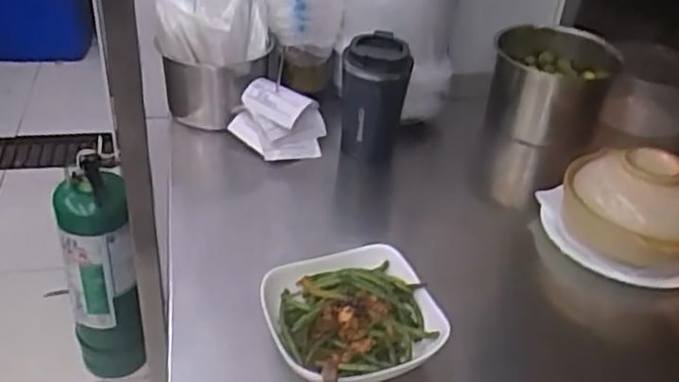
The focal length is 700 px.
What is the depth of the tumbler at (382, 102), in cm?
88.8
